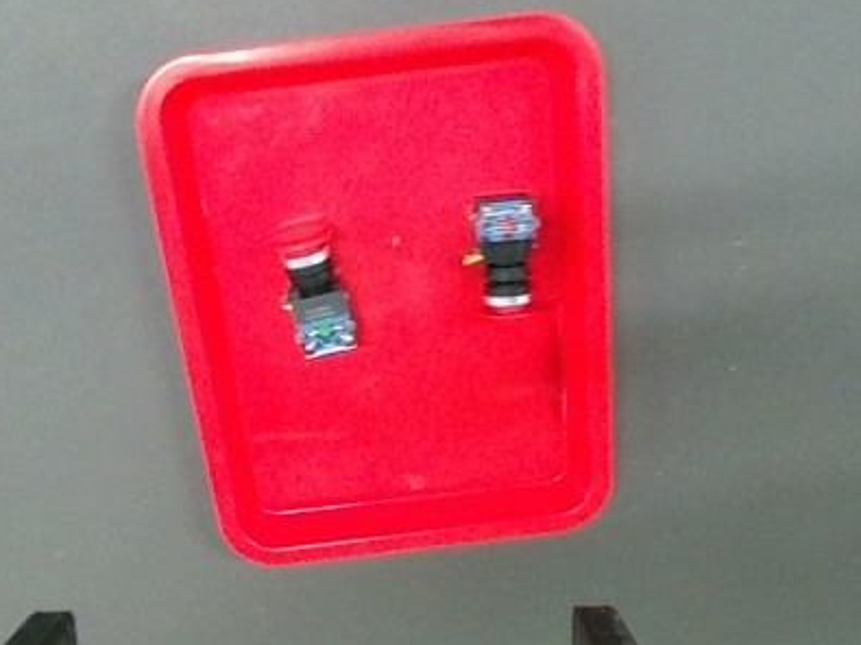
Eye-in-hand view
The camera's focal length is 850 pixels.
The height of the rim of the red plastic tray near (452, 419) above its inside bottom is 25 mm.
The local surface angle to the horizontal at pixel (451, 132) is 1 deg.
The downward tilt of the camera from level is 71 deg.
